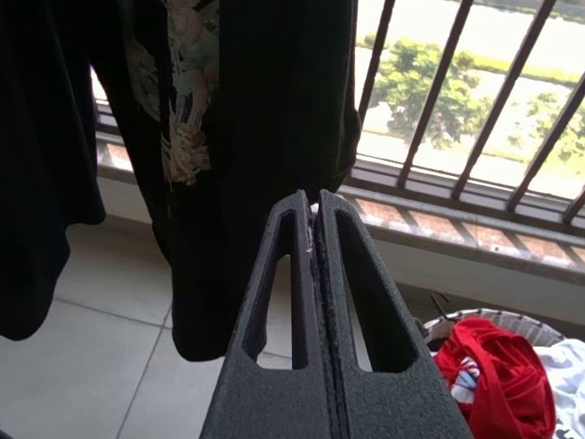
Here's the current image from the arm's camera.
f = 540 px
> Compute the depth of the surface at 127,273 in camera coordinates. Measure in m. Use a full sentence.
Looking through the camera, the surface at 127,273 is about 1.398 metres away.
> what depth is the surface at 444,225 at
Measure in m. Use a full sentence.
Measured from the camera, the surface at 444,225 is 1.336 metres away.
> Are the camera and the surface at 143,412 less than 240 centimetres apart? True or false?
true
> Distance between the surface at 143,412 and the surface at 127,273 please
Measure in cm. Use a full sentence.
The segment joining the surface at 143,412 and the surface at 127,273 has a length of 36.5 centimetres.
